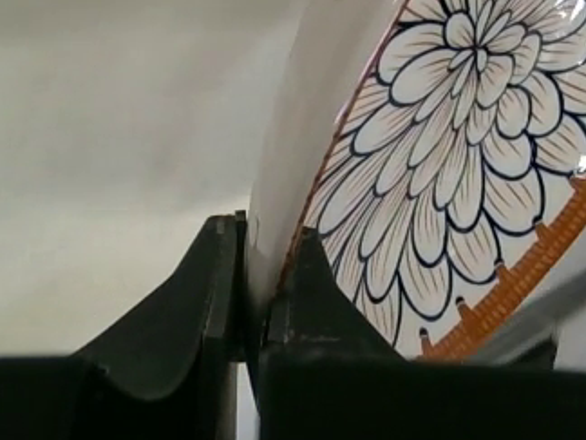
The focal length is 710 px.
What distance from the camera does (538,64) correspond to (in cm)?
21.7

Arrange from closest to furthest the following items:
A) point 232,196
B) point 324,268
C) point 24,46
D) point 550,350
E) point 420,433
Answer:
point 420,433 < point 324,268 < point 24,46 < point 232,196 < point 550,350

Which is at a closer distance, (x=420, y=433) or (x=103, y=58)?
(x=420, y=433)

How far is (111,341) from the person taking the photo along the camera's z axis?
0.09 metres

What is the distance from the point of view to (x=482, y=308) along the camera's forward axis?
23.5 cm

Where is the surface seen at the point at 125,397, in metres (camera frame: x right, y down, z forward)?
(-0.010, 0.010, 0.043)

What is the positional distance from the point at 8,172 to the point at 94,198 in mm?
40

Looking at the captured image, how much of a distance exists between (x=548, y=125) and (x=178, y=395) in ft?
0.63

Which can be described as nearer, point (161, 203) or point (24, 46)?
point (24, 46)

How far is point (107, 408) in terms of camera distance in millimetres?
44

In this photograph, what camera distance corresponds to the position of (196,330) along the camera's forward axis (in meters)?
0.09

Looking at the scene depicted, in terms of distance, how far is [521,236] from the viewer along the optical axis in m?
0.23

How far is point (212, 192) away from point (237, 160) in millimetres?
20

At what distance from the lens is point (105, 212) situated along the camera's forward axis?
0.30 m

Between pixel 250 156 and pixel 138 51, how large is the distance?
8.4 cm

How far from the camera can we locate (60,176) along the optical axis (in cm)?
28.3

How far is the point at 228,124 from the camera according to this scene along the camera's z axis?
0.33 meters

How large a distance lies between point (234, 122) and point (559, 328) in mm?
505

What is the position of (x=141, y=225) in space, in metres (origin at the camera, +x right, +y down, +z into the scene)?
(-0.068, 0.002, 0.319)

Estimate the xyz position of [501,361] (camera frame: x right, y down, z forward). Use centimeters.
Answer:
(19.0, 12.7, 65.7)

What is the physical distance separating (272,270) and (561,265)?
0.62 metres

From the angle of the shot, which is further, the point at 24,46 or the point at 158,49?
the point at 158,49

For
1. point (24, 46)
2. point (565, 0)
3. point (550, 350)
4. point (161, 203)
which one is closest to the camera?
point (565, 0)
